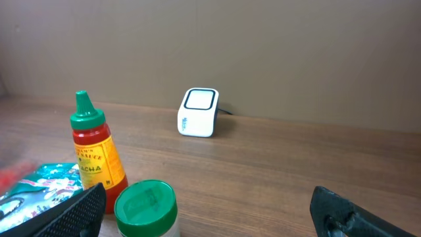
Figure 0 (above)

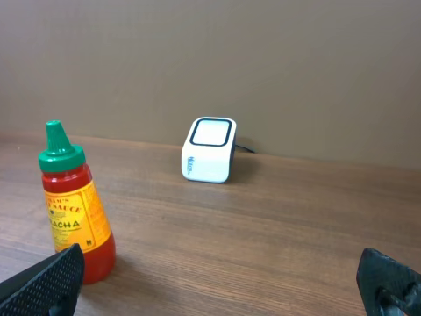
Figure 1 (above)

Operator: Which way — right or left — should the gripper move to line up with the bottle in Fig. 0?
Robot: left
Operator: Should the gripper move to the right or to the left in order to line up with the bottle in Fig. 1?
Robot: left
